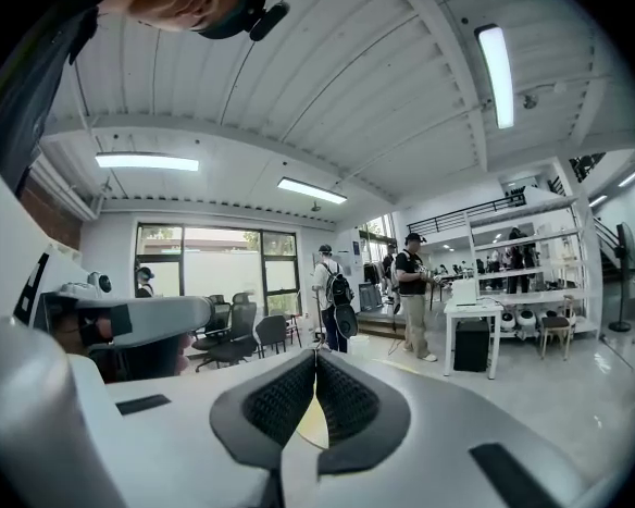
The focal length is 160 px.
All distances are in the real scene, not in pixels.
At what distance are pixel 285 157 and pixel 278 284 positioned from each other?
2.898 m

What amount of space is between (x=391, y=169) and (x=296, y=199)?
6.257 feet

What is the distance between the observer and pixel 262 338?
6.441 ft

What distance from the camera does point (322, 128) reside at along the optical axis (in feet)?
5.611

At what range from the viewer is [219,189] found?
2538 millimetres

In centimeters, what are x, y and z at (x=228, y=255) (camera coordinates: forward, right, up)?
(336.4, -195.7, -0.3)

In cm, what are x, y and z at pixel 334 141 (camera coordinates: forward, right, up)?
(192.9, 22.0, 146.1)

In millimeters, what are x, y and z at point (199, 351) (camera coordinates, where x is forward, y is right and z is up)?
(2200, -2077, -1683)

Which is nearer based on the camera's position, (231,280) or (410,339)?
(410,339)

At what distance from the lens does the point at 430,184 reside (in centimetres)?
292.7

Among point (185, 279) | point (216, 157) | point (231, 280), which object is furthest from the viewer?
point (231, 280)

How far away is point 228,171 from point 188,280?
2238 millimetres

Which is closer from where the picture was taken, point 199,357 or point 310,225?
point 199,357

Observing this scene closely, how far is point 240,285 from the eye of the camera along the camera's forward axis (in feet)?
11.164

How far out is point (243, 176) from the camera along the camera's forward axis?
2.356 m

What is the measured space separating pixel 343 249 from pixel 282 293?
7.696ft

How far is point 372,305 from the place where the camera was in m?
4.797

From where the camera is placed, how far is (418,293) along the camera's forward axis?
1933 mm

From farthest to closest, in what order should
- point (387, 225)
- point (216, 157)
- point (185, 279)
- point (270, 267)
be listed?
point (387, 225) → point (270, 267) → point (185, 279) → point (216, 157)

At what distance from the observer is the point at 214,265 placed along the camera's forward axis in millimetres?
3142

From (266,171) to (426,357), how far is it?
351.7 cm

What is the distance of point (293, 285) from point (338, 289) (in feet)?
7.180

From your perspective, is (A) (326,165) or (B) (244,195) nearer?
(A) (326,165)
